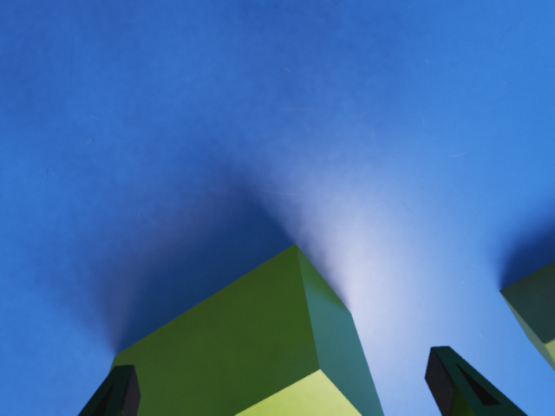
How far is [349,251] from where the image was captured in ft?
0.644

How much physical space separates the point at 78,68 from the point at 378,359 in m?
0.184

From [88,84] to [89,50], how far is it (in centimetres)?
1.2

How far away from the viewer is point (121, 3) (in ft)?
0.488

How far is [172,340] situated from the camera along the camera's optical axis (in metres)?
0.192

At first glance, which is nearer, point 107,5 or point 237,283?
point 107,5

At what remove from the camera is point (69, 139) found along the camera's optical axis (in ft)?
0.549

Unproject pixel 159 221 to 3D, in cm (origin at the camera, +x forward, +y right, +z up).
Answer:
(18.4, -4.8, -0.6)

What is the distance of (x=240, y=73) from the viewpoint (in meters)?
0.161

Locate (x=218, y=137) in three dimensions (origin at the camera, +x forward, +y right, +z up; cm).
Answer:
(17.1, -2.2, 2.7)

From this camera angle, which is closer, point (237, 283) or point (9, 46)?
point (9, 46)

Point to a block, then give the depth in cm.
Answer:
(257, 351), 15.2 cm

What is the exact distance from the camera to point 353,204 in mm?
186

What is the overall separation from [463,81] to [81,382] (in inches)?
8.53

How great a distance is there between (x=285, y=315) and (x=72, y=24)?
12.3cm

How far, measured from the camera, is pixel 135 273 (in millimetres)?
194

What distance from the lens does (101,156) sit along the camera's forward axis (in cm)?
17.1
